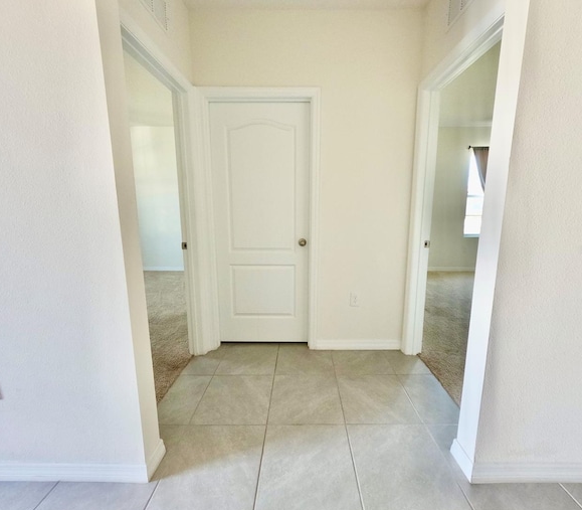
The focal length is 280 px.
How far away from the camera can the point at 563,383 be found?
3.70ft

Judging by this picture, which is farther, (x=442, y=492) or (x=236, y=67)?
(x=236, y=67)

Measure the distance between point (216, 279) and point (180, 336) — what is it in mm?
759

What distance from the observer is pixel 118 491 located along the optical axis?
4.04 ft

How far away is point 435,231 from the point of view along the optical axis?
15.8 ft

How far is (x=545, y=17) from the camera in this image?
877 mm

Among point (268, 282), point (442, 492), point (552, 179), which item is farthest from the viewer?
point (268, 282)

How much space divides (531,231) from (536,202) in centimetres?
11

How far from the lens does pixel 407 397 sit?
175 centimetres

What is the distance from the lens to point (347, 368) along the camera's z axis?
205 cm

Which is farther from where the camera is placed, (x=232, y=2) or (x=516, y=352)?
(x=232, y=2)

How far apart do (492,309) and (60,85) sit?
5.77 feet

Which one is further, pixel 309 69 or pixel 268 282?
pixel 268 282

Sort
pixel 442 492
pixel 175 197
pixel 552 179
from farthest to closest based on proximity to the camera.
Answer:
pixel 175 197, pixel 442 492, pixel 552 179

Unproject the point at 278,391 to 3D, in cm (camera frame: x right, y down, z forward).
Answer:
(-7, 88, 183)

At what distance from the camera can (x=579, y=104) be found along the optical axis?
0.92m

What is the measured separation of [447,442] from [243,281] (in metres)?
1.67

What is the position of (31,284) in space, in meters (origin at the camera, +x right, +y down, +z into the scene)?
(-0.99, 0.11, 1.11)

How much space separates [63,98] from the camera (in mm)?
983

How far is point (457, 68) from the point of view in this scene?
1.55 m

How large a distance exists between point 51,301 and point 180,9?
1.90 metres

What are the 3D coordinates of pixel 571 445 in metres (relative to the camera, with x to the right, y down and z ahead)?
(1.21, 0.81, 1.18)

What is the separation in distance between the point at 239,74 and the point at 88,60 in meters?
1.22
